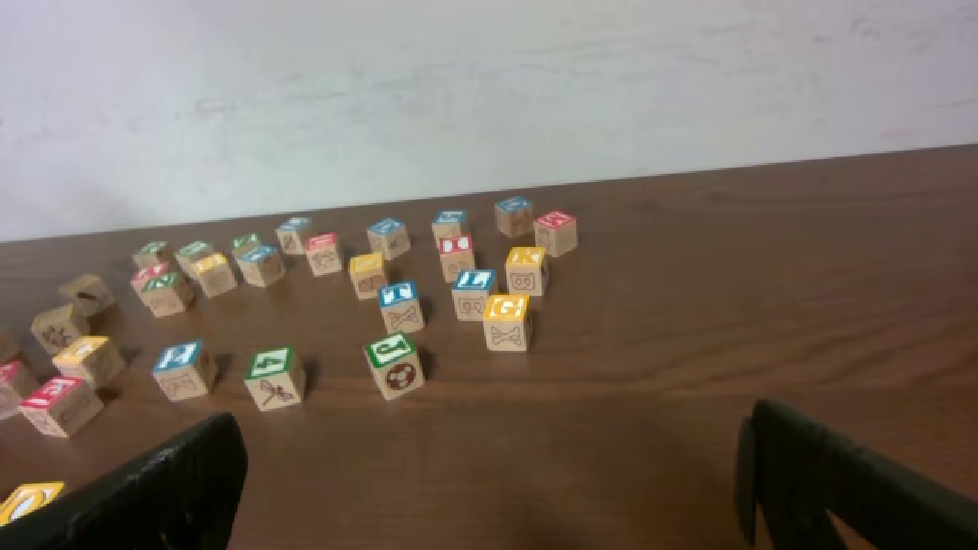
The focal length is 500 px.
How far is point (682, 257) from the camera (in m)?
0.432
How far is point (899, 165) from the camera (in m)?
0.523
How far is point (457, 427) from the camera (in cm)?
30.9
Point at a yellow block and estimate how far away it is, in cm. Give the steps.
Location: (508, 306)
Endpoints: (486, 307), (527, 307)
Size in pixels = 527 - 486 = 41 px
Actual size: about 3.0 cm
Distance from the camera = focal length * actual size / size in pixels = 500 * 3.0 / 41 = 36.6 cm
